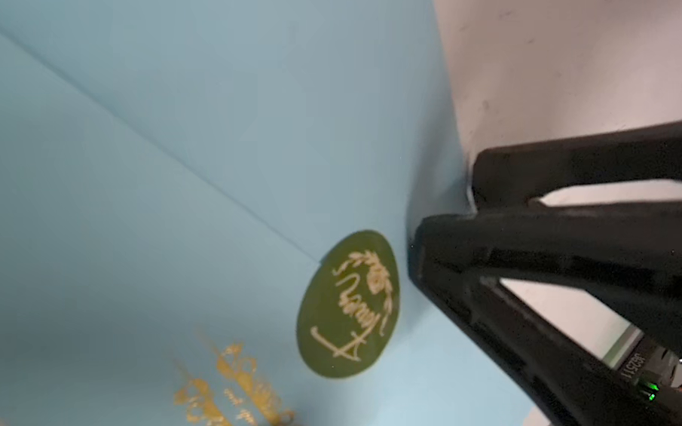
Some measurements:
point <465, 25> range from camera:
5in
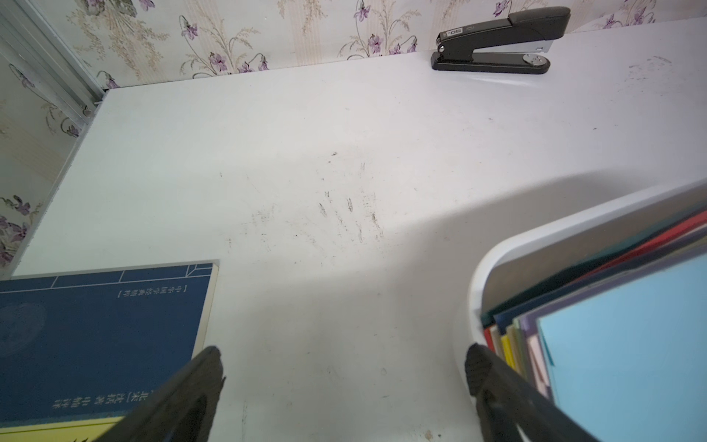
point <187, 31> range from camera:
13in
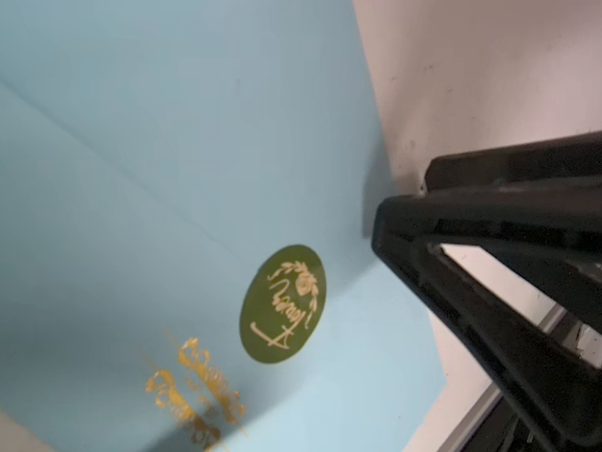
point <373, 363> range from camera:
6in
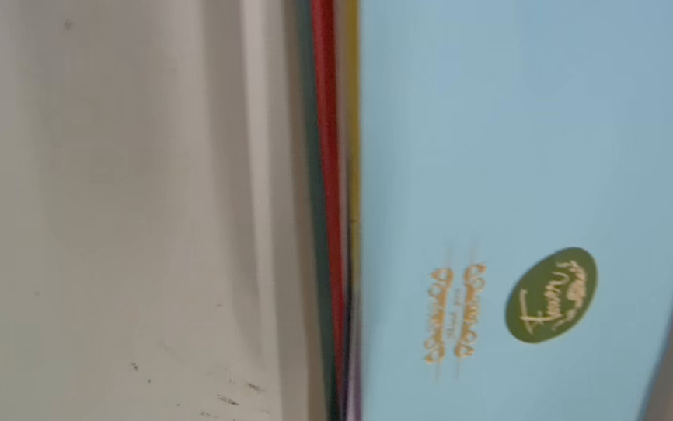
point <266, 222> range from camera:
9in
